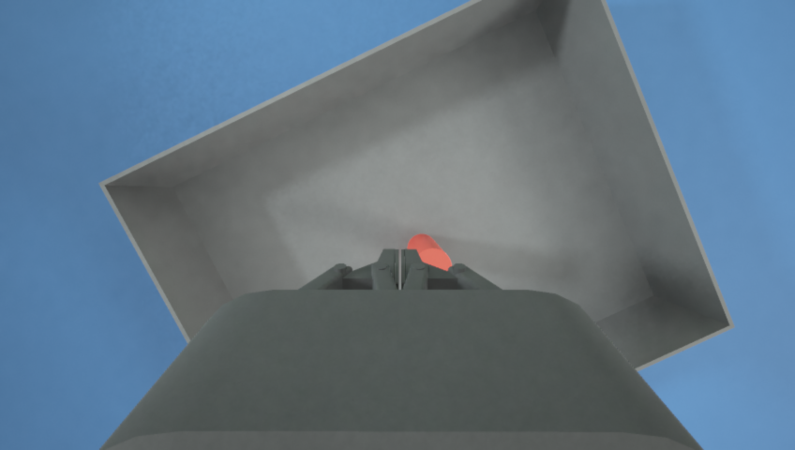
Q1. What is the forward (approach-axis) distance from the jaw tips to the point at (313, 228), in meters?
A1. about 0.106 m

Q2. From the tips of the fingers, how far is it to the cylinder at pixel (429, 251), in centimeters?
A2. about 4.3 cm

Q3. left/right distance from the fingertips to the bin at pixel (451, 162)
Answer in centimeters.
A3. 3.8 cm to the right

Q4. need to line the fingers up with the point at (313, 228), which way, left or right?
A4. left

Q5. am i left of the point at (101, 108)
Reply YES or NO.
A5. NO

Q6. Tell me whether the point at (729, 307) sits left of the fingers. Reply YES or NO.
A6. NO

